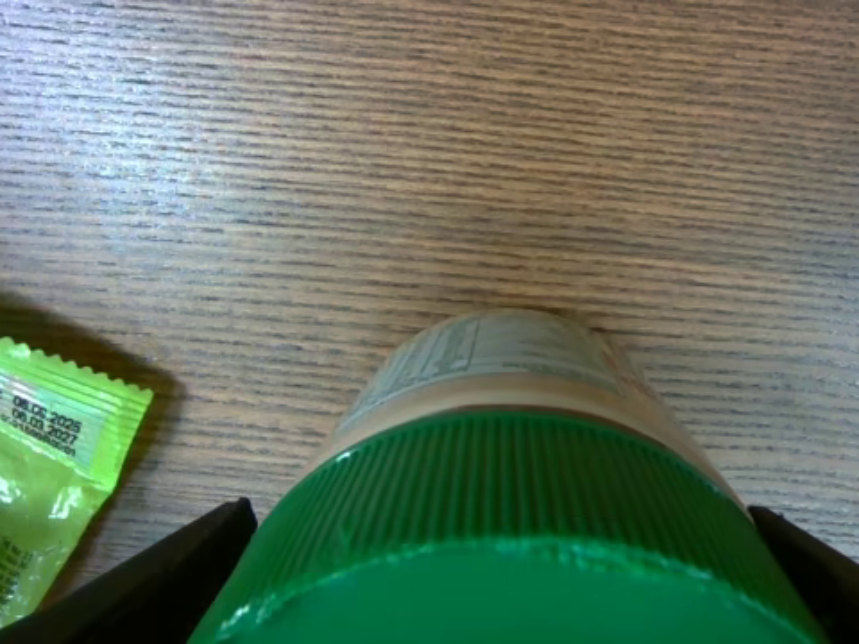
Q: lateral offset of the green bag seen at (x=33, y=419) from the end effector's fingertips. left: 9.6 cm
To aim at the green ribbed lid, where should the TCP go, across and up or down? right: 0.1 cm, up: 3.7 cm
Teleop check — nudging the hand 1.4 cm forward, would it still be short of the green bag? yes
